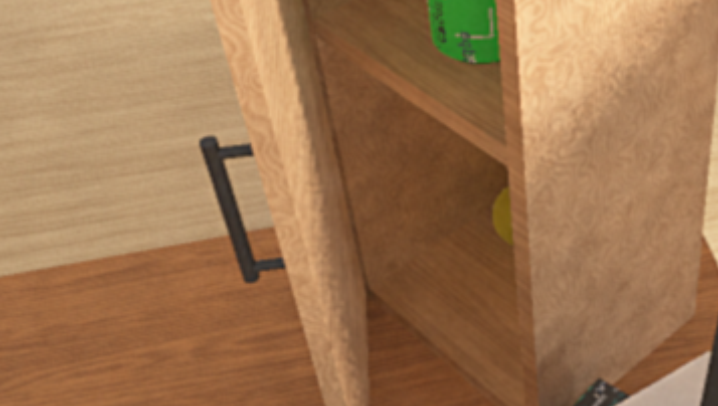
distance from the spot at pixel x=435, y=298 to the spot at pixel x=554, y=388? Report lengths in cm. Return JSON. Answer: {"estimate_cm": 18.2}
What's the depth of the spot at pixel x=684, y=232 in this frame? Report lengths in cm. Return JSON. Answer: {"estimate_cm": 86.3}
Depth to the spot at pixel x=457, y=360, please. Report lengths in cm. Return JSON. Answer: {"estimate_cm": 94.4}
How far does the camera sit from the spot at pixel x=554, y=388? Report lengths in cm. Return JSON. Answer: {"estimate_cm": 85.1}
Depth estimate for the spot at pixel x=318, y=328, please. Report lengths in cm. Return JSON. Answer: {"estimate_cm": 72.0}
What's the z-distance of the spot at pixel x=435, y=298 from the camera? Report lengths in cm. Return JSON. Answer: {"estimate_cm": 100.1}
Looking at this photo, what's the depth of the spot at pixel x=250, y=218? Report lengths in cm. Return JSON. Answer: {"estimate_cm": 237.4}
From the camera, how far is the spot at pixel x=644, y=266? Report lengths in cm. Return JSON. Answer: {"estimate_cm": 84.7}
